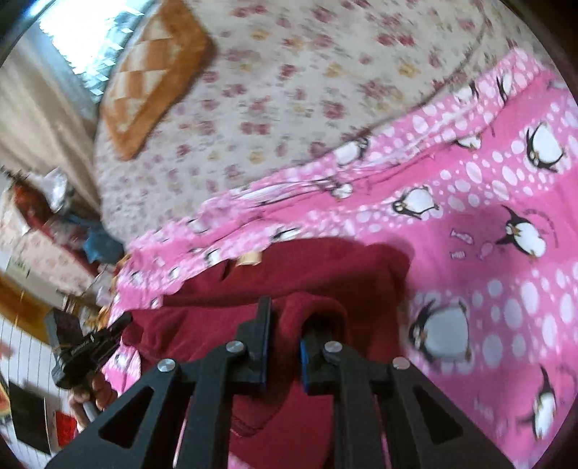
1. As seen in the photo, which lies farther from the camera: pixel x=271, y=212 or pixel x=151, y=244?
pixel x=151, y=244
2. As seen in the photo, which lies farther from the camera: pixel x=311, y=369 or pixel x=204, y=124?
pixel x=204, y=124
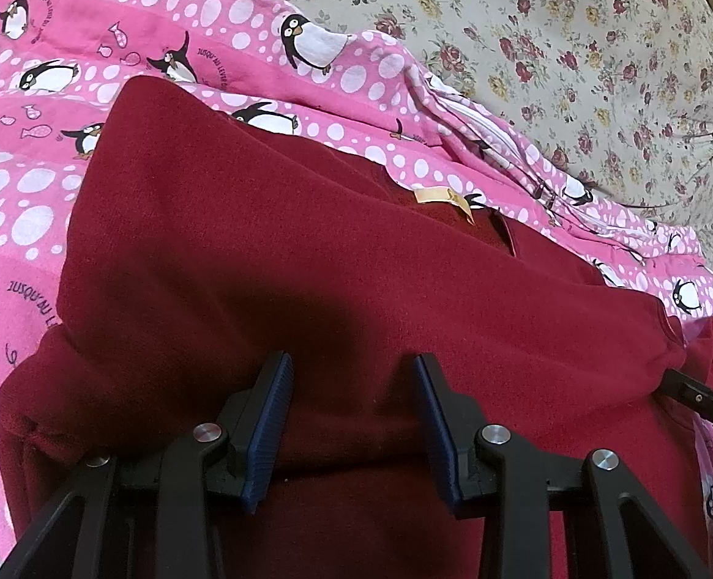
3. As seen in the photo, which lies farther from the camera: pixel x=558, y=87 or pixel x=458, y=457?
pixel x=558, y=87
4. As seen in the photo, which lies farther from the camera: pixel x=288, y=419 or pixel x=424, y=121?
pixel x=424, y=121
